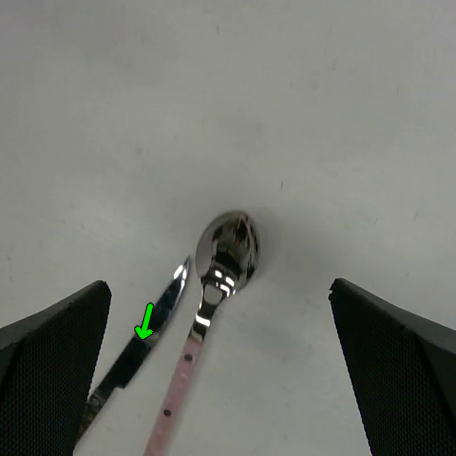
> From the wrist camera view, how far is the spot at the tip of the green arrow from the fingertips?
14.4 cm
